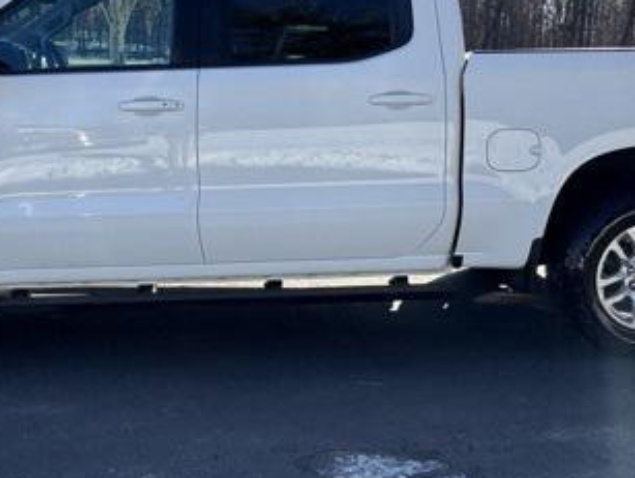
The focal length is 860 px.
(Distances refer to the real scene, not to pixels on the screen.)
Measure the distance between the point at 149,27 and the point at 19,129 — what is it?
2.64ft

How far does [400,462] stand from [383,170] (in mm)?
1466

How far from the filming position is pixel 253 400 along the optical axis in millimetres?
4087

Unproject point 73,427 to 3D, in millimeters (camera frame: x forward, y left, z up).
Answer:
(3747, 1080, -830)

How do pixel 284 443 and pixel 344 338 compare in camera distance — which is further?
pixel 344 338

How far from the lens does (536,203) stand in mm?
4501

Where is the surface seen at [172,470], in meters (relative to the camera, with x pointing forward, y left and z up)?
(3.38, 0.57, -0.91)

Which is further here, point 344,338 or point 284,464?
point 344,338

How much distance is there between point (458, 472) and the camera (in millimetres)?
3450

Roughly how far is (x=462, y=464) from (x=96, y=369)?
6.46 feet

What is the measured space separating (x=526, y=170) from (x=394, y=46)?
3.03 feet

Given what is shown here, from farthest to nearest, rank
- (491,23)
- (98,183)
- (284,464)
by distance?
(491,23), (98,183), (284,464)

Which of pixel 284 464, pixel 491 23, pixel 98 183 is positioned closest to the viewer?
pixel 284 464

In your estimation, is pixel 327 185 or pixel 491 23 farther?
pixel 491 23

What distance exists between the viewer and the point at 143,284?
14.2 ft

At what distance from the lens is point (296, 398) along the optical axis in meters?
4.13

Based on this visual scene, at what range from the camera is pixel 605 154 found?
4.52m

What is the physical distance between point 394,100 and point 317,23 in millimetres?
546

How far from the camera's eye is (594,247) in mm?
4569

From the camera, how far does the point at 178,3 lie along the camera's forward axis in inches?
164

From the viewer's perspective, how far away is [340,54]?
4.26m

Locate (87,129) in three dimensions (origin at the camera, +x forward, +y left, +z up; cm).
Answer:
(403, 110, 53)

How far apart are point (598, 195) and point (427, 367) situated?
1.30 metres
